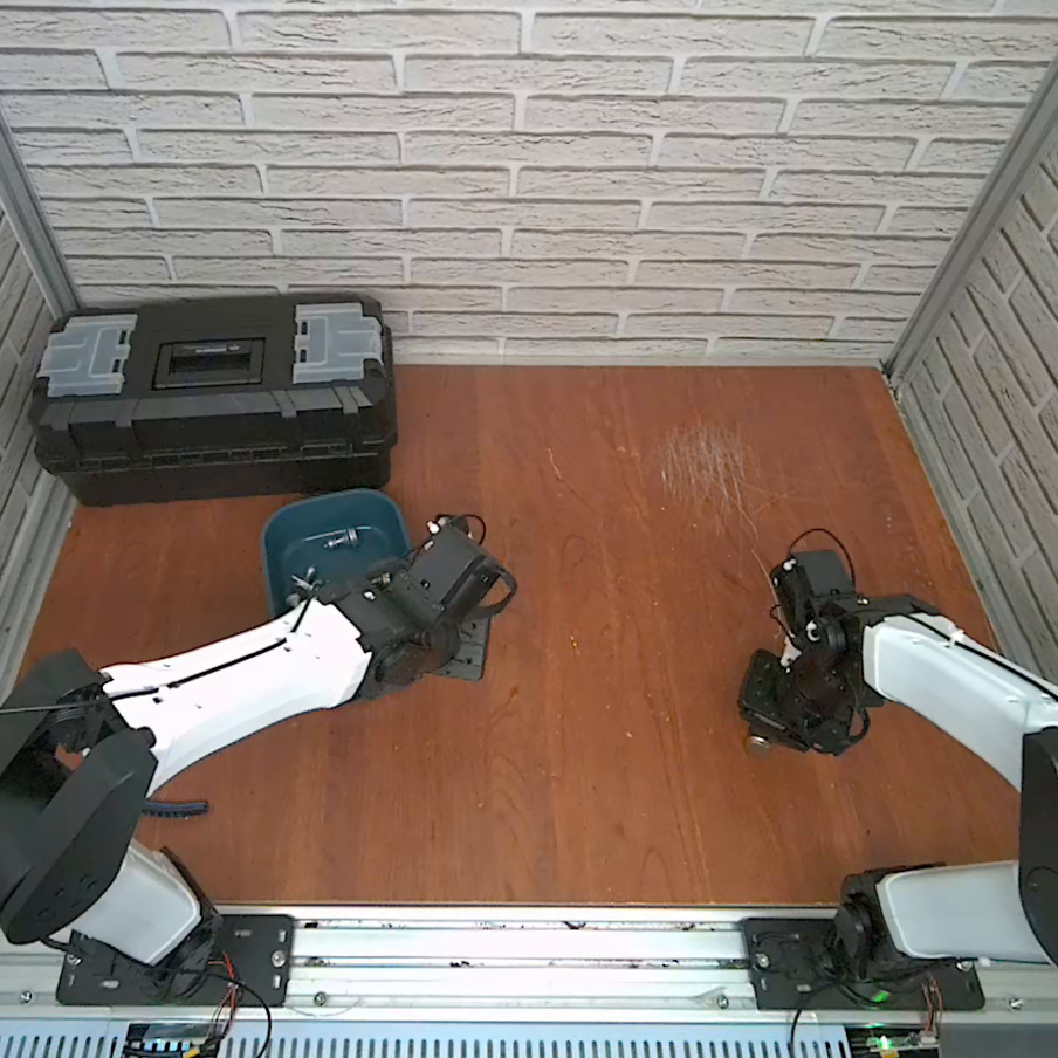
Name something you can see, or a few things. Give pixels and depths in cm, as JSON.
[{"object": "black plastic toolbox", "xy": [201, 397], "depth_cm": 95.3}]
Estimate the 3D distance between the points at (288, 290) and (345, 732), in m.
0.605
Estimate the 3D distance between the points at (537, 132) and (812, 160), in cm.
33.6
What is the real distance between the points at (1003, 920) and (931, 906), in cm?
8.2
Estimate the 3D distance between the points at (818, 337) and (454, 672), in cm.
80.2
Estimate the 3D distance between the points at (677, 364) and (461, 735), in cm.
64.0
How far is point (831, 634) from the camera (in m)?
0.670
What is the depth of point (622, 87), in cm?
95.0
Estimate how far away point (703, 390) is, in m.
1.209
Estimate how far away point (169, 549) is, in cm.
102.9
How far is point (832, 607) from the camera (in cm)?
67.8
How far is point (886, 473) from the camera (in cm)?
111.5
